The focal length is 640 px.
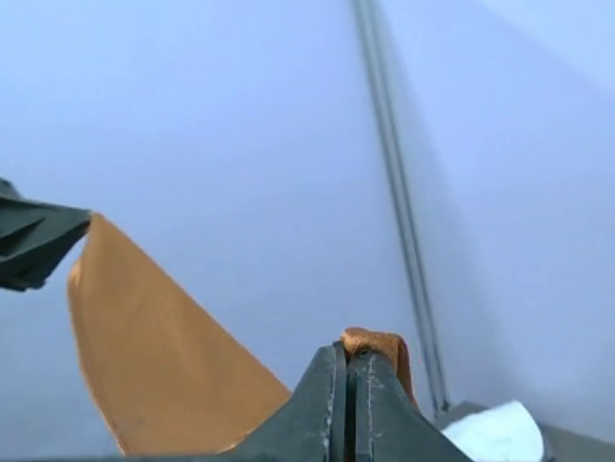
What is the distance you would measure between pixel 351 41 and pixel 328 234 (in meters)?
0.345

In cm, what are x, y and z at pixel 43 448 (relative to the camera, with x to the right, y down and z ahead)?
(-36.1, 29.8, 88.5)

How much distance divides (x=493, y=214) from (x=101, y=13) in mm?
660

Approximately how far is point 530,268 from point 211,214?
52.0 centimetres

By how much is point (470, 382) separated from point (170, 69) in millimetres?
781

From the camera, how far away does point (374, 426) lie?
91 mm

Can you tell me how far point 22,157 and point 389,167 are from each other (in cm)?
62.1

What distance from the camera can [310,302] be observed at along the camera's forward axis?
3.698 feet

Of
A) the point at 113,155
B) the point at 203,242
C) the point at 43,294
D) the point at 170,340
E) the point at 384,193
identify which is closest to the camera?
the point at 170,340

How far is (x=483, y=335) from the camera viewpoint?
1146mm

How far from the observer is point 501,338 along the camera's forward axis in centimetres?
111.3

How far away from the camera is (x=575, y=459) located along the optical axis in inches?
37.39

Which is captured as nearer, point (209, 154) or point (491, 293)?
point (209, 154)

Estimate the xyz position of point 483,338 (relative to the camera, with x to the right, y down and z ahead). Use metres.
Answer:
(0.327, 0.199, 1.149)

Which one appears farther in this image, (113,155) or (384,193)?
(384,193)

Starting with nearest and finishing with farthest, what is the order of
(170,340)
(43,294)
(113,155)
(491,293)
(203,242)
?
1. (170,340)
2. (43,294)
3. (113,155)
4. (203,242)
5. (491,293)

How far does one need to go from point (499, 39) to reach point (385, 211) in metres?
0.389

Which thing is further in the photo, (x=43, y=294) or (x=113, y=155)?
(x=113, y=155)

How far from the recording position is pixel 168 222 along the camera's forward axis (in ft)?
3.240

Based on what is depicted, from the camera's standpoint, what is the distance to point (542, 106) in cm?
92.0

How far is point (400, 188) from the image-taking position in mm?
1208

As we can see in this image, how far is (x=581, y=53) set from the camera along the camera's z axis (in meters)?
0.850

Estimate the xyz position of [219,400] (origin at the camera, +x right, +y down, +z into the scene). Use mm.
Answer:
(-36, 70, 263)
